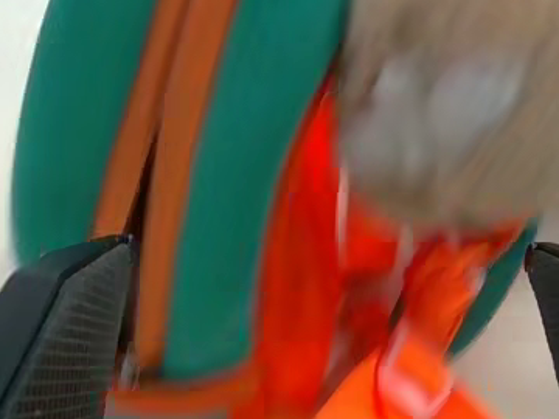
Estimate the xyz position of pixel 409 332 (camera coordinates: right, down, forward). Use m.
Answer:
(0.042, 0.040, 0.198)

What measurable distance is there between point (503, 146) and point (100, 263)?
7.8 centimetres

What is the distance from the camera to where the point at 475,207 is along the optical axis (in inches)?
4.98

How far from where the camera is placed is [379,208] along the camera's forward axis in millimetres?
134

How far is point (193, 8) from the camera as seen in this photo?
130 mm

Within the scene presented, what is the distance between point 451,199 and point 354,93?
0.030m

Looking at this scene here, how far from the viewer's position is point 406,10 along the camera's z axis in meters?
0.118

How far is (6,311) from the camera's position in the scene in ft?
0.231

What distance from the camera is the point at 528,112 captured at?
0.116 m

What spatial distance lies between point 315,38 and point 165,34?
0.034 metres

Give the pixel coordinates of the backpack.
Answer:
(101, 79)

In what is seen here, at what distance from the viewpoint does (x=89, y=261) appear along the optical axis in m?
0.085

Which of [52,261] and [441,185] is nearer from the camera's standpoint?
[52,261]

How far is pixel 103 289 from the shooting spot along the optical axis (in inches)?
3.48

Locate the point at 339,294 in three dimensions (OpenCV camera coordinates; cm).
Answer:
(2.0, 2.9, 20.9)

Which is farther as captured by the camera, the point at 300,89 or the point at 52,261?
the point at 300,89

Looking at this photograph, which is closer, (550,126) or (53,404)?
(53,404)

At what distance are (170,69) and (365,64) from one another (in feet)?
0.145
